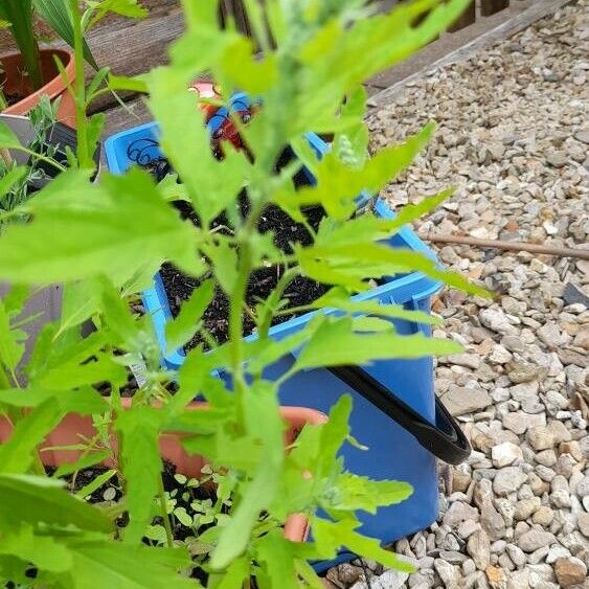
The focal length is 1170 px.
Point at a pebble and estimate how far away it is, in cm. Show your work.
Location: (466, 400)
Edge pixels: (442, 402), (491, 399)
Apparent size = sqrt((491 - 442)**2 + (402 - 399)**2) = 49 px
True size ~ 5.2 cm
Distance = focal length * true size / apparent size = 1170 * 5.2 / 49 = 124.2 cm
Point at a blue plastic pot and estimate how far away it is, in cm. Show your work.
Location: (329, 387)
Edge pixels: (137, 127), (435, 516)
Apparent size = sqrt((435 - 137)**2 + (516 - 127)**2) = 490 px
True size ~ 43.2 cm
Distance = focal length * true size / apparent size = 1170 * 43.2 / 490 = 103.2 cm
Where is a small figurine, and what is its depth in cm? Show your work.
Location: (223, 116)
Edge pixels: (207, 82), (236, 149)
Apparent size = sqrt((236 - 207)**2 + (149 - 82)**2) = 73 px
True size ~ 8.0 cm
Distance = focal length * true size / apparent size = 1170 * 8.0 / 73 = 128.2 cm
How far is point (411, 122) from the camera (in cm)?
177.4
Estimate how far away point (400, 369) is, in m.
1.003
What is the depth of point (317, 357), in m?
0.649
